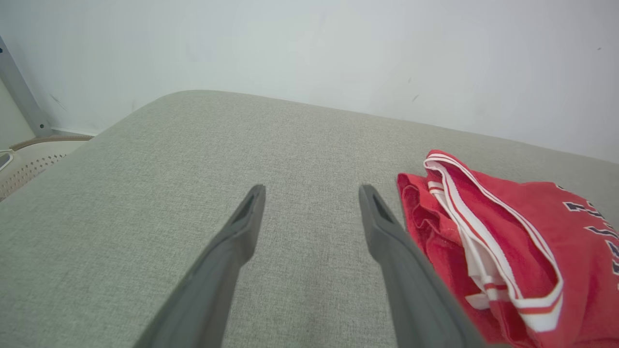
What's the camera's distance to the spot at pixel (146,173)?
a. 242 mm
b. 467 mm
a
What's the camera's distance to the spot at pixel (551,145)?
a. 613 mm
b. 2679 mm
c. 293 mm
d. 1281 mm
a
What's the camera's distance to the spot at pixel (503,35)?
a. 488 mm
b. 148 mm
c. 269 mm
a
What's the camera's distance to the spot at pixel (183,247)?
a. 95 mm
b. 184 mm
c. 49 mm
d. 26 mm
b
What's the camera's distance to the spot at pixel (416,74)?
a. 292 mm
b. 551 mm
b
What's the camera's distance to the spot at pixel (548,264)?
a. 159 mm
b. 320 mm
a
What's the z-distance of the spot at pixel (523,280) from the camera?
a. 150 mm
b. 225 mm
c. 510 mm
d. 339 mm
a
